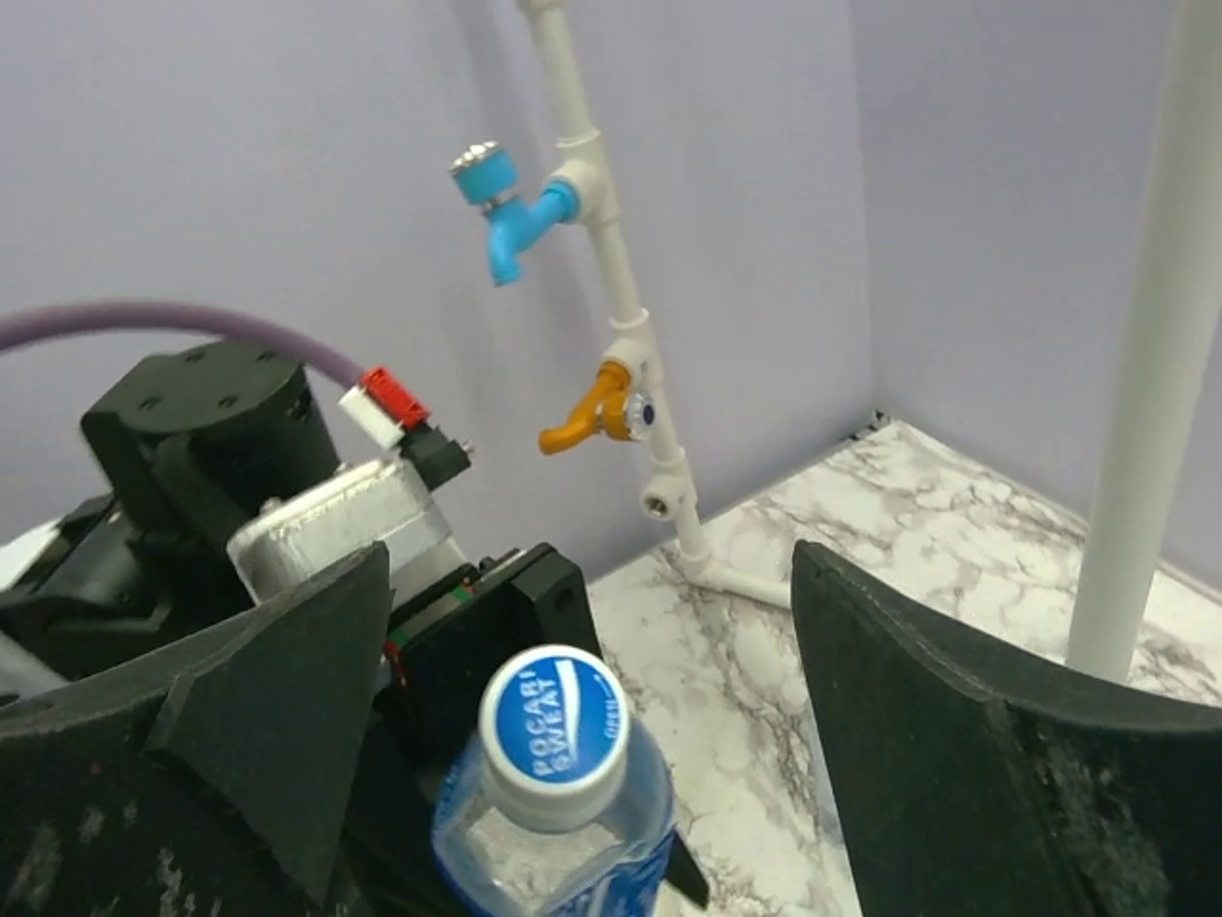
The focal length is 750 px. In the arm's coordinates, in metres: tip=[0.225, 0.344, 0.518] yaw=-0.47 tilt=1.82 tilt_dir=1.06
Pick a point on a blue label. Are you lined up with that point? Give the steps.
Blue label: pixel (558, 711)
Where the gripper would land, going straight down: (651, 763)
Error right in the picture ≈ -0.011 m
Error up in the picture ≈ -0.018 m, after correcting for the viewing angle (in raw pixels, the point is above the landing spot)
Picture right, in the arm's axes = (cos(yaw), sin(yaw)) = (cos(-0.47), sin(-0.47)) = (0.892, -0.453)
Picture up, in the arm's axes = (-sin(yaw), cos(yaw)) = (0.453, 0.892)
Move = error right × picture right + error up × picture up = -0.011 × (0.892, -0.453) + (-0.018) × (0.453, 0.892) = (-0.018, -0.011) m
Target = tip + move = (0.225, 0.344) + (-0.018, -0.011) = (0.207, 0.333) m
Length of the move = √((-0.018)² + (-0.011)²) = 0.021 m
Lined up (within 0.02 m)? 0.021 ≥ 0.02, so no
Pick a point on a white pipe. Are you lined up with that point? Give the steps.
White pipe: pixel (1177, 287)
Where the gripper would land, going straight down: (651, 763)
Error right in the picture ≈ 0.175 m
Error up in the picture ≈ 0.104 m
Picture right, in the arm's axes = (cos(yaw), sin(yaw)) = (cos(-0.47), sin(-0.47)) = (0.892, -0.453)
Picture up, in the arm's axes = (-sin(yaw), cos(yaw)) = (0.453, 0.892)
Move = error right × picture right + error up × picture up = 0.175 × (0.892, -0.453) + 0.104 × (0.453, 0.892) = (0.203, 0.013) m
Target = tip + move = (0.225, 0.344) + (0.203, 0.013) = (0.428, 0.357) m
Length of the move = √(0.203² + 0.013²) = 0.203 m
Lined up (within 0.02 m)? 0.203 ≥ 0.02, so no
